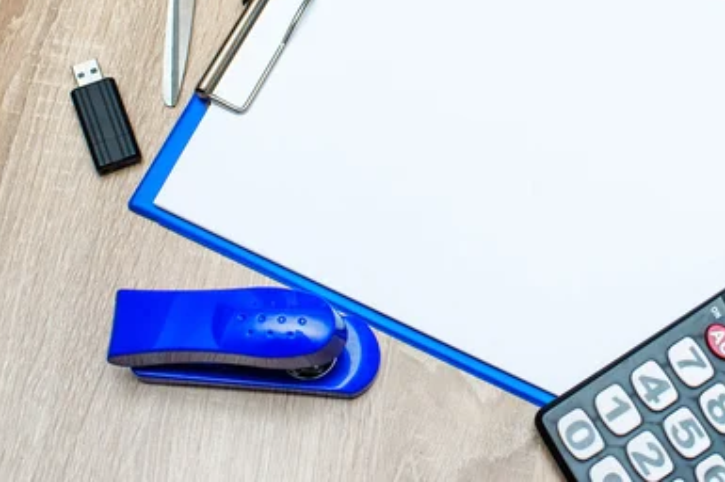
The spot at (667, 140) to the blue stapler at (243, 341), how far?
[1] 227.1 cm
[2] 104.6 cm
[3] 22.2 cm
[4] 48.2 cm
[3]

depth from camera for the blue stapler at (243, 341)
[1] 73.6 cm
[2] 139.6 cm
[1]

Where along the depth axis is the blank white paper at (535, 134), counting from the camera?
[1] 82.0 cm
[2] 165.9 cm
[1]

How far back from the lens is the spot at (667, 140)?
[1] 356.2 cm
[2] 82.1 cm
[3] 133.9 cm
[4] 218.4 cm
[2]

